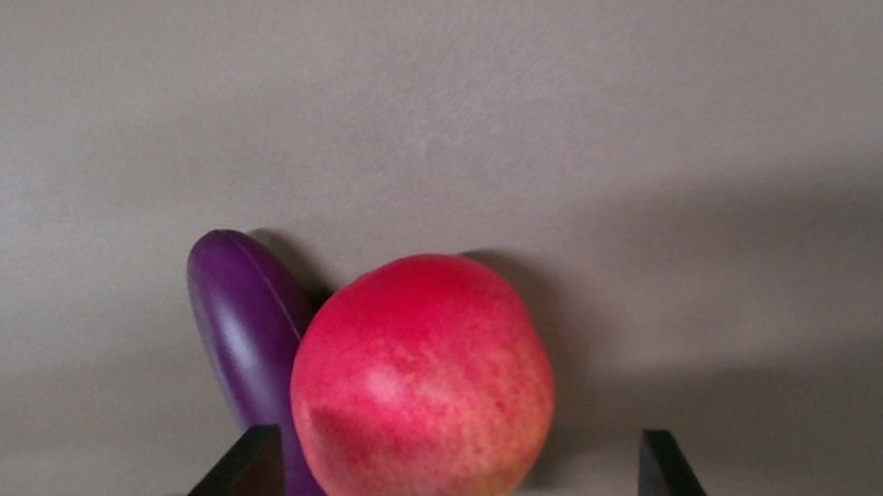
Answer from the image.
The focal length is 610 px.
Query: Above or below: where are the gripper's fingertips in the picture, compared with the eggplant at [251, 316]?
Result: Below
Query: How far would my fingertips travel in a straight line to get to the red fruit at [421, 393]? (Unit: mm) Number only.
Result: 24
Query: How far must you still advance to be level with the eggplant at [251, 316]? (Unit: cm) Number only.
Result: 4.0
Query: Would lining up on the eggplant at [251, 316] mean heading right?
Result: No
